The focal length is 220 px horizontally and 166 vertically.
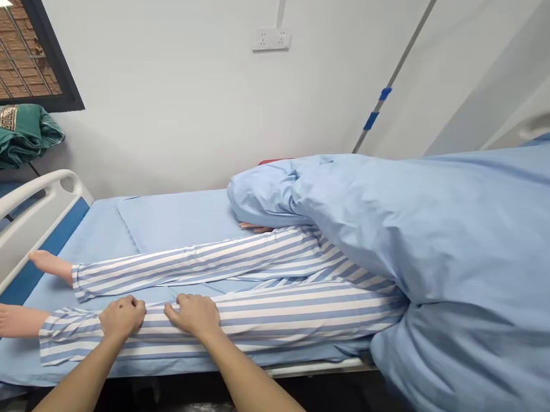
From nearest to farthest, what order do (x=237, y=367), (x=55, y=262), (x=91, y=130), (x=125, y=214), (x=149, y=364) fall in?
(x=237, y=367), (x=149, y=364), (x=55, y=262), (x=125, y=214), (x=91, y=130)

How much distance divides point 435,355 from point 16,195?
99.2cm

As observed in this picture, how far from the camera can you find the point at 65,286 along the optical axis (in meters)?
0.436

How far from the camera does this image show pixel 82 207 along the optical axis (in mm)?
776

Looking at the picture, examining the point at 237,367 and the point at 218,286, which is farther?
the point at 218,286

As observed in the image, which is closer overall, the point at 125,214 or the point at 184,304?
the point at 184,304

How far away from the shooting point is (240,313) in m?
0.419

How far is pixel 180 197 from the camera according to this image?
3.206 feet

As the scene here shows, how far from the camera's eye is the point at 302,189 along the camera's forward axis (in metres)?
0.641

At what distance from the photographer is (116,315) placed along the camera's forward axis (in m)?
0.333

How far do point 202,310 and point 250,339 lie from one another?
122mm

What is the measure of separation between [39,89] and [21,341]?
2563mm

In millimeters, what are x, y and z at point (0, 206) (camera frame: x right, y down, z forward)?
(-679, -11, 365)

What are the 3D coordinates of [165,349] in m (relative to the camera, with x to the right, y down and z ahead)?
(-0.206, 0.388, 0.371)

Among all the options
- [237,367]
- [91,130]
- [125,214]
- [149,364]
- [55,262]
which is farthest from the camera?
[91,130]

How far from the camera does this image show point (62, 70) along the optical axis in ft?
2.826

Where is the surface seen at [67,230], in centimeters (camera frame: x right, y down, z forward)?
(-77.5, 11.3, 63.6)

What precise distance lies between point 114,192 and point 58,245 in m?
0.833

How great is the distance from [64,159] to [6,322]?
1.240 metres

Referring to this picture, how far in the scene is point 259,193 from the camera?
707mm

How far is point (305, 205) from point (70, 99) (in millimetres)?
1343

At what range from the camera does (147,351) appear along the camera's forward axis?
0.358 meters

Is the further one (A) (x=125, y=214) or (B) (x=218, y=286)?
(A) (x=125, y=214)
